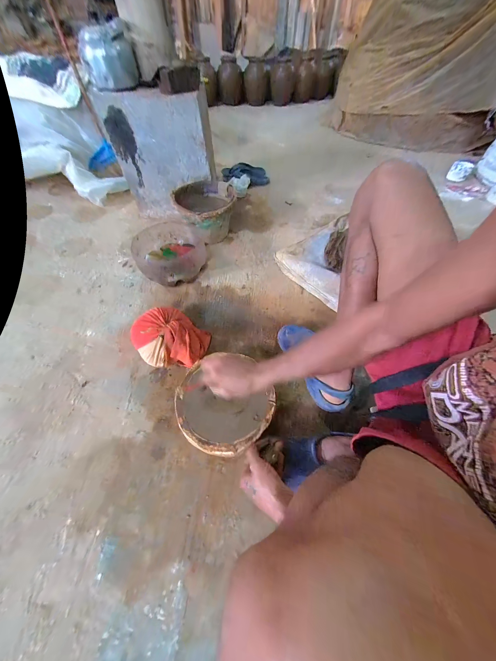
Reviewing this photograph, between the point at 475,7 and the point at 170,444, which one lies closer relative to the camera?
the point at 170,444

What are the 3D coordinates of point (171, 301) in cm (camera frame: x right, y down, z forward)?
(-27.4, -10.4, 79.1)

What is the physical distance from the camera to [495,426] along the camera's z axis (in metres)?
0.20

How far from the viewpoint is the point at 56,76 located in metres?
1.08

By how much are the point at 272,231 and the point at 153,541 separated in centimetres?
102.5

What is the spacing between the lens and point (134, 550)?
1.367 ft

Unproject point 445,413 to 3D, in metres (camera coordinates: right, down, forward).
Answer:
(0.233, 0.098, 0.262)

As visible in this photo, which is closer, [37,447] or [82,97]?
[37,447]

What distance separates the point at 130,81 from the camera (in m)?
0.75

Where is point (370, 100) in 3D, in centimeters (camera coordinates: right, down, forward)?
(82.6, -156.1, 149.9)

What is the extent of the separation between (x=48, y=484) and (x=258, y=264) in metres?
0.86

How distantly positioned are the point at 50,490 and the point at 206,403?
0.36 metres

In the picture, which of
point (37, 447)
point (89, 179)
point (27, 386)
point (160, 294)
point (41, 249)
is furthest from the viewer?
point (89, 179)

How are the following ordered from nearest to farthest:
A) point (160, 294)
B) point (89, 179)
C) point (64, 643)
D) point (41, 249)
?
point (64, 643)
point (160, 294)
point (41, 249)
point (89, 179)

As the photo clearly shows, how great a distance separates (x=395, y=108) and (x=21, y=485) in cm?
241.5

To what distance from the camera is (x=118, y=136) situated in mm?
818

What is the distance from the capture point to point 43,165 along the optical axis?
1097 mm

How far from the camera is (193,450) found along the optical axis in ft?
1.67

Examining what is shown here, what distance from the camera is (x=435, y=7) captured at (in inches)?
45.88

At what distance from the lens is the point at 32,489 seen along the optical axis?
46.3 cm

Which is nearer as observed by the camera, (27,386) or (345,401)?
(345,401)

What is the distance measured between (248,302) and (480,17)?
6.002 ft

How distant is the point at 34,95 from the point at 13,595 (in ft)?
5.98
